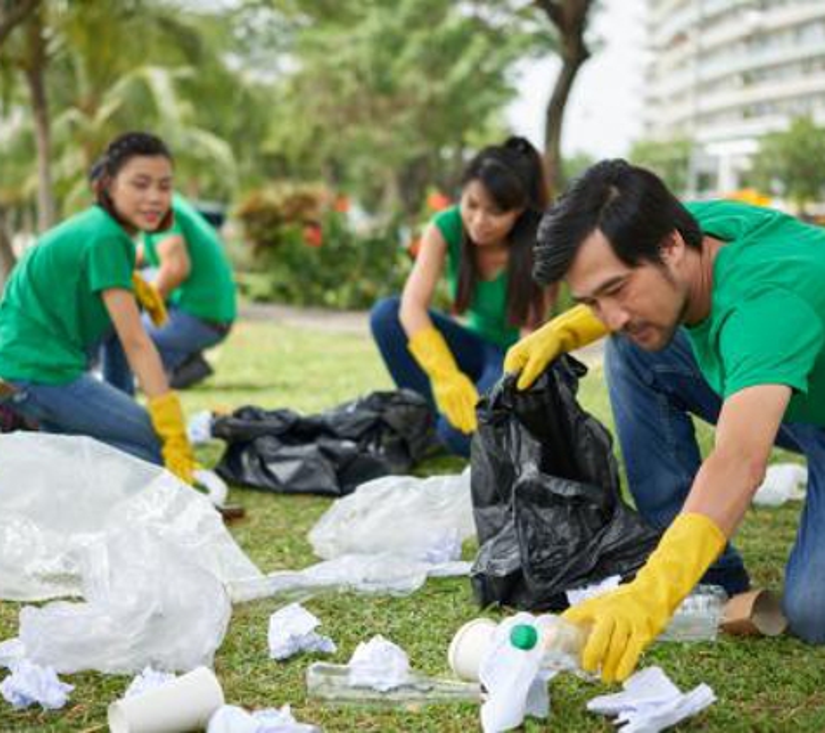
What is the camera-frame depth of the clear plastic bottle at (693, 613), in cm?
275.2
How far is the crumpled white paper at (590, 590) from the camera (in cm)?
280.5
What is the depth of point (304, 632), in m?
2.70
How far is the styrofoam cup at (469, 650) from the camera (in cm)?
241.2
